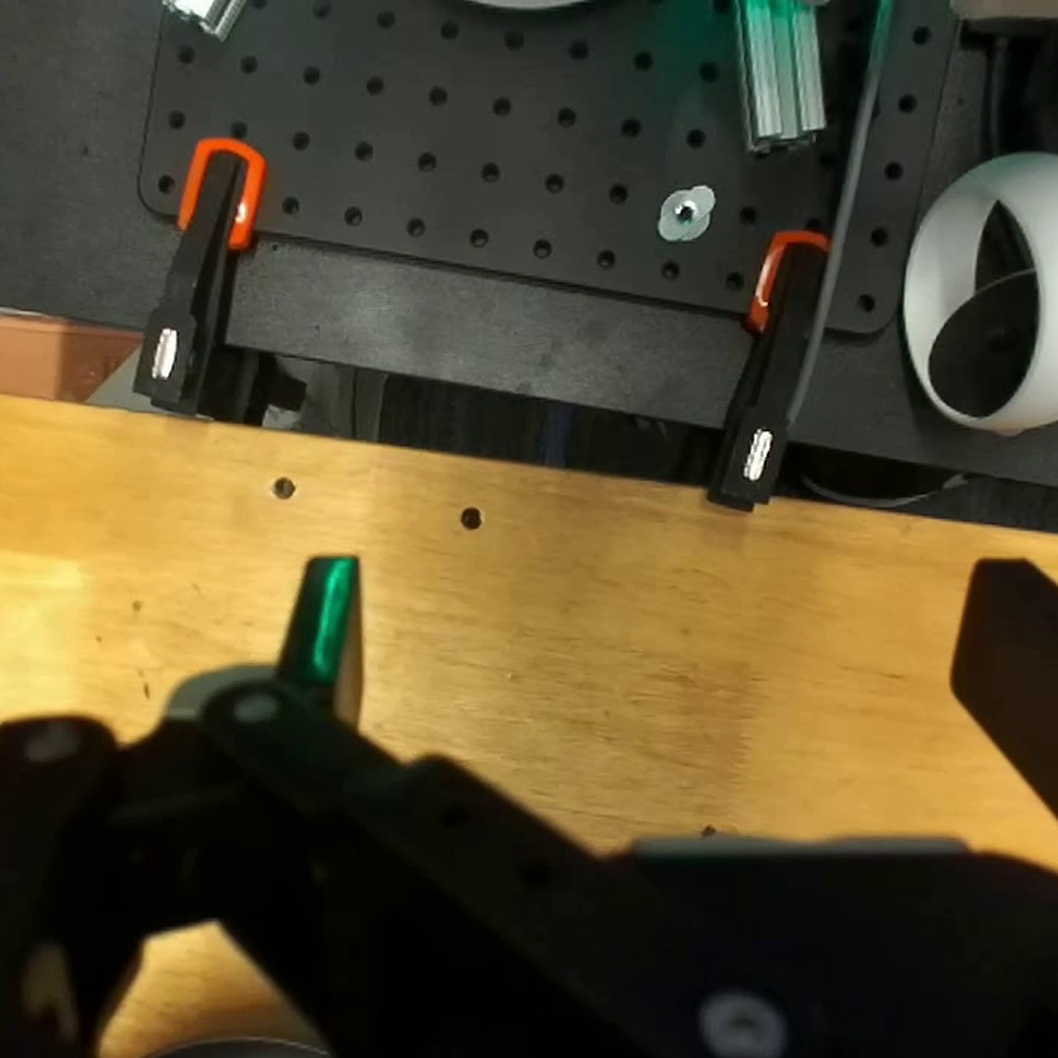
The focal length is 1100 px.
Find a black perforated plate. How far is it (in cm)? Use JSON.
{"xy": [480, 137], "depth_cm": 44.8}
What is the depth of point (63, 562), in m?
0.492
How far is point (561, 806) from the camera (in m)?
0.477
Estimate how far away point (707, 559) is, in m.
0.466
